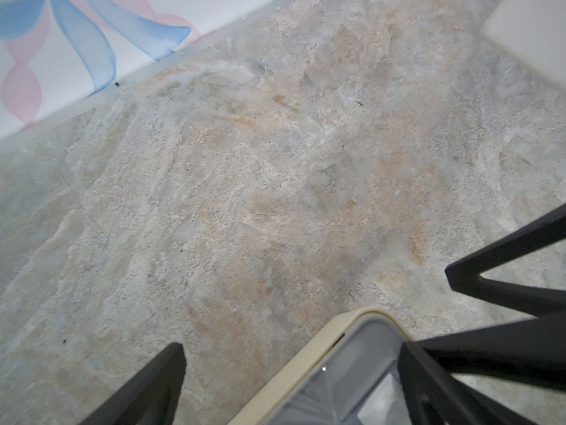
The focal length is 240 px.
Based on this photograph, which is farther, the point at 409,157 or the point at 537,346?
the point at 409,157

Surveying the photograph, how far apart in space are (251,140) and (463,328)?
0.215 meters

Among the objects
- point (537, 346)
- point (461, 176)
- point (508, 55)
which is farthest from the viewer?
point (508, 55)

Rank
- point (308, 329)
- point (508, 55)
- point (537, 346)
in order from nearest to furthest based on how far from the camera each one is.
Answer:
1. point (537, 346)
2. point (308, 329)
3. point (508, 55)

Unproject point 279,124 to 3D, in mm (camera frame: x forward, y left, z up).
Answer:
(225, 3, 77)

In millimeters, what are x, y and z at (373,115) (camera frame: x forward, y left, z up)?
(229, -89, 88)

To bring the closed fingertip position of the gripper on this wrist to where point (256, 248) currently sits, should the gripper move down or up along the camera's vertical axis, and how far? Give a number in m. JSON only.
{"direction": "up", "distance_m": 0.026}

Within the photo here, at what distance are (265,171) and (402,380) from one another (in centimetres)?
16.1

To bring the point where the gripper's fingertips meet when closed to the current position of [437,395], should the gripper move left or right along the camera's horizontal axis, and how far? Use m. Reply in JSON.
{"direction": "right", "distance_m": 0.042}

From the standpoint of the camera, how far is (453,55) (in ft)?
0.857

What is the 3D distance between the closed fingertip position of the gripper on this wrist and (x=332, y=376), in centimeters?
2.1

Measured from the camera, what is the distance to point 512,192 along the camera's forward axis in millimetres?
199

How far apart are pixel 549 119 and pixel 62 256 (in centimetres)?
44.7

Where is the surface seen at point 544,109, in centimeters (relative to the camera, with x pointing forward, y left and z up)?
(23.3, -26.9, 9.8)

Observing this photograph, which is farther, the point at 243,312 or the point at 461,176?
the point at 461,176

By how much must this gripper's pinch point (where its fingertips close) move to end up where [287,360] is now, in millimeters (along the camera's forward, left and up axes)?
(59, 2, -38)

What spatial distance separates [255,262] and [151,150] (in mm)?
131

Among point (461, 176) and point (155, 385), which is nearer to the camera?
point (155, 385)

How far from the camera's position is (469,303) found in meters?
0.166

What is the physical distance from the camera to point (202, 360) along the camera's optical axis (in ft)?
0.506

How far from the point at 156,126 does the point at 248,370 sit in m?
0.204

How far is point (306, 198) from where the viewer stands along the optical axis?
0.646 feet

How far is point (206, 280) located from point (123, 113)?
170mm

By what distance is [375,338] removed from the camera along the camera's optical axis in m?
0.104

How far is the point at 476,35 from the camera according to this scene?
0.273 meters

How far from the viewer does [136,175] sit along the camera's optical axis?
20.4 cm

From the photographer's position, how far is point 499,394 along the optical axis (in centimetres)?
14.5
